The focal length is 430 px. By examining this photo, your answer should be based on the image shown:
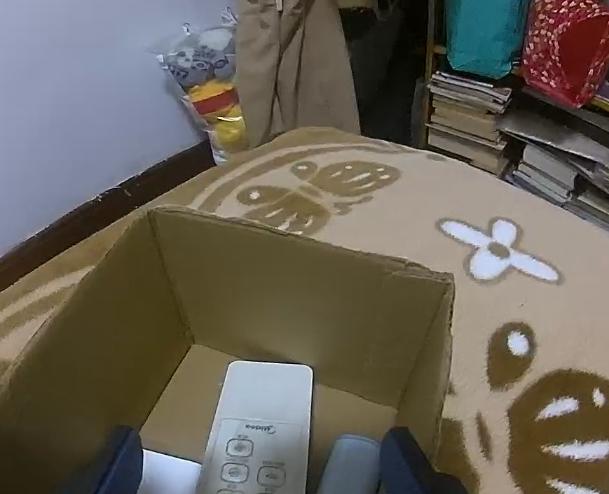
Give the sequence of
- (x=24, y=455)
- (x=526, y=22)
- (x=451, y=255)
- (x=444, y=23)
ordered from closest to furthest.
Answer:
(x=24, y=455), (x=451, y=255), (x=526, y=22), (x=444, y=23)

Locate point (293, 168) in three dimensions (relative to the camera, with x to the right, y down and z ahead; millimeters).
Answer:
(-10, -87, 473)

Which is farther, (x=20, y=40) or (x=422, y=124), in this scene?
(x=422, y=124)

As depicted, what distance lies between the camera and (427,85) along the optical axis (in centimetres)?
97.4

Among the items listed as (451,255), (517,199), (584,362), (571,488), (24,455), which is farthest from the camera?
(517,199)

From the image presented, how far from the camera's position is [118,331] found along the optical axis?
7.29 inches

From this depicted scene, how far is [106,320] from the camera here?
0.176 m

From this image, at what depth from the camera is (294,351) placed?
0.229 m

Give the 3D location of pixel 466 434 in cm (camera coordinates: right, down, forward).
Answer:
(9.4, 10.1, 21.5)

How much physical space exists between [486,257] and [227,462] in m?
0.256

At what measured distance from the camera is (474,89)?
90.9 centimetres

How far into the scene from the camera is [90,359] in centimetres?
16.9

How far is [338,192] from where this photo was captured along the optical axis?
0.420 meters

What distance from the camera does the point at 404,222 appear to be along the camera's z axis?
1.203ft

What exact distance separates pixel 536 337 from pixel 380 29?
995 mm

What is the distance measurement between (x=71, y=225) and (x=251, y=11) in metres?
0.723

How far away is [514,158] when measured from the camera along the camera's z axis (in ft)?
3.192

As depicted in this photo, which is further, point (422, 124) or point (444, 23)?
point (422, 124)

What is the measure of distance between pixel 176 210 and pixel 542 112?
1.013 meters

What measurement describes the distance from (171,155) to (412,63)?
72.0 cm

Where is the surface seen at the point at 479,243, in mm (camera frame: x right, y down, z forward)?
(147, -7, 345)

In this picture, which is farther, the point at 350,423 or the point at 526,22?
the point at 526,22

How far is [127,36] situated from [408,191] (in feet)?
2.951
